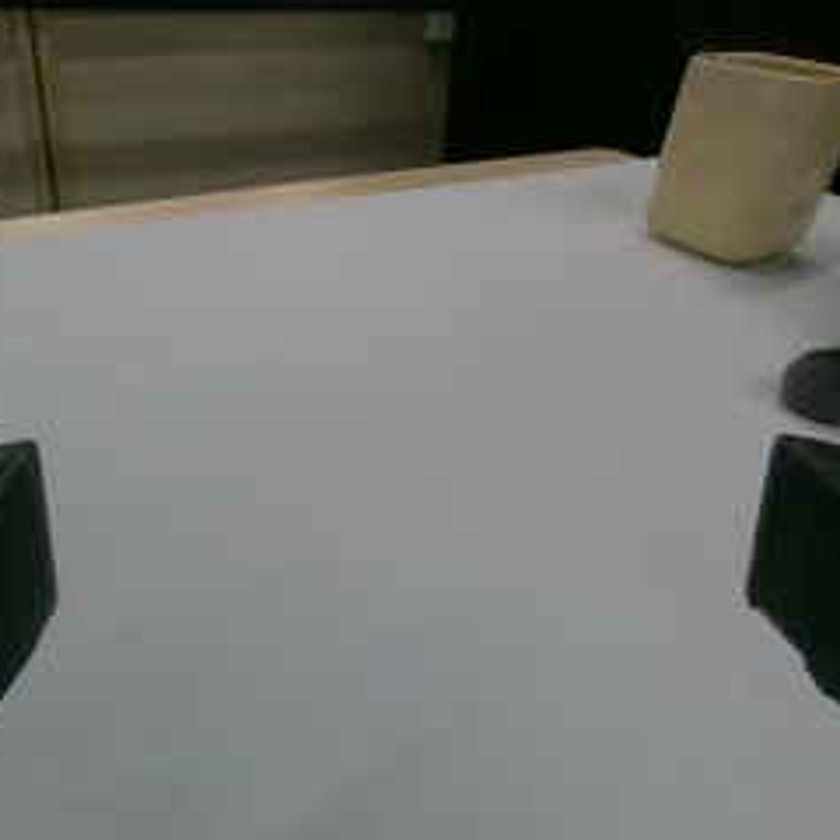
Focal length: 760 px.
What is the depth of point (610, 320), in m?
0.392
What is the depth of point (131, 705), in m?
0.188
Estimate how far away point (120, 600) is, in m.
0.216
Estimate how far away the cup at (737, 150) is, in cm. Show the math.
Real size ≈ 9.9 cm
Opposite edges: (671, 130), (832, 179)
Apparent size = √((832 - 671)² + (179 - 130)²) = 168 px
Distance from the camera = focal length · real size / apparent size = 760 · 9.9 / 168 = 44.8 cm
